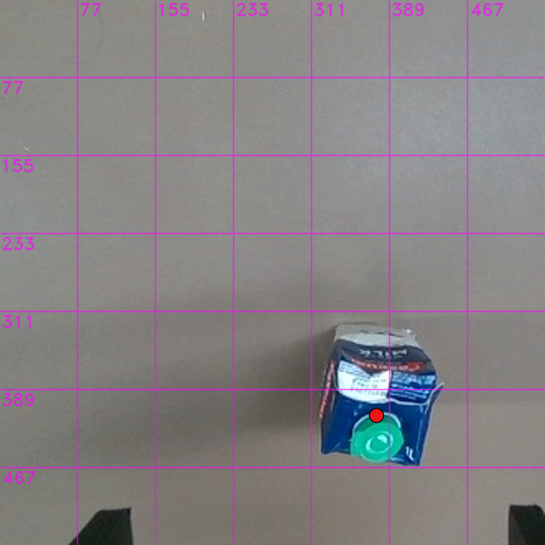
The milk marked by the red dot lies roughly 25 cm from the fingertips.
